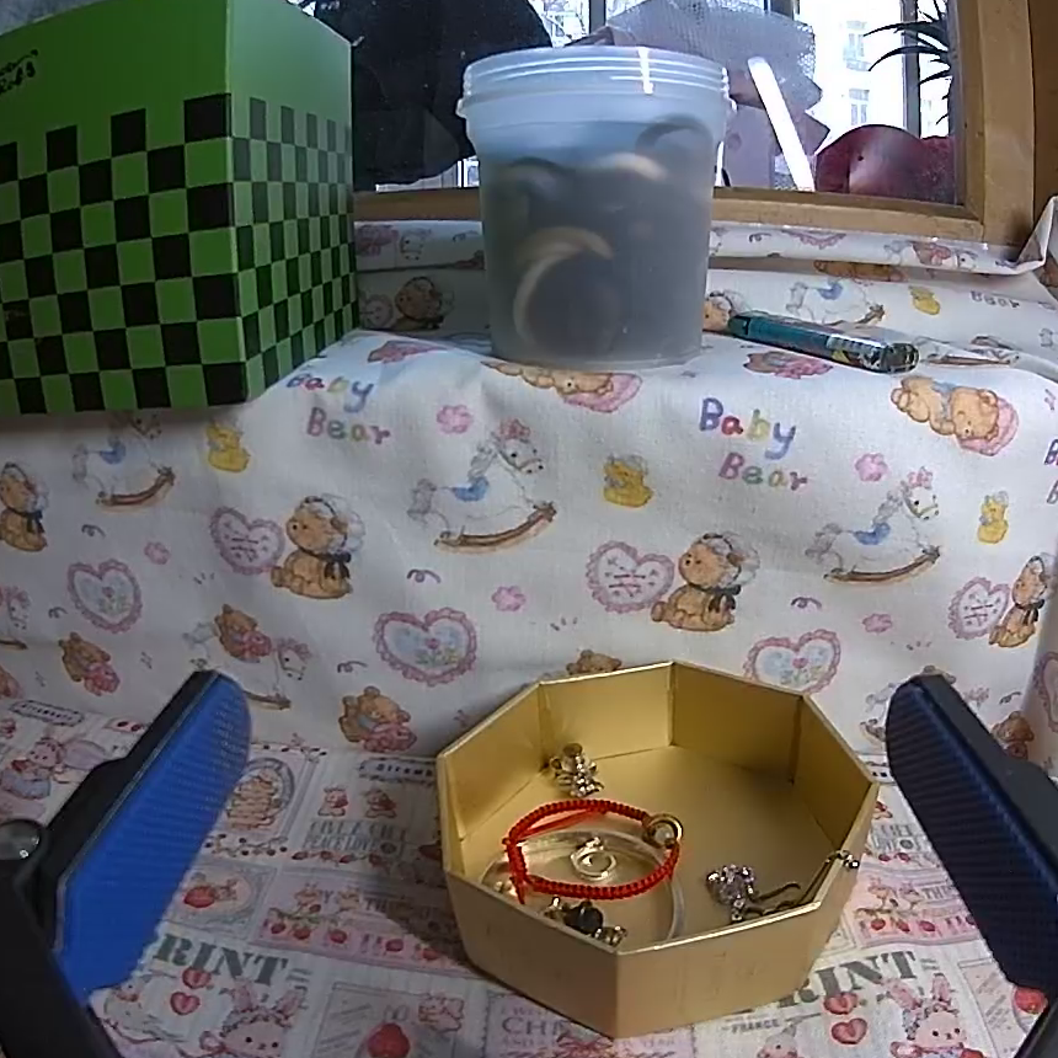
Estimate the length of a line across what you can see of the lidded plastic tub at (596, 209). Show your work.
Physical span ≈ 7.8 cm
Edges: (480, 200), (712, 215)
Apparent span = √((712 − 480)² + (215 − 200)²) = 232 px
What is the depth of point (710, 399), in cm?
22.6
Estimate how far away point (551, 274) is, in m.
0.238
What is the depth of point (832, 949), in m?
0.169
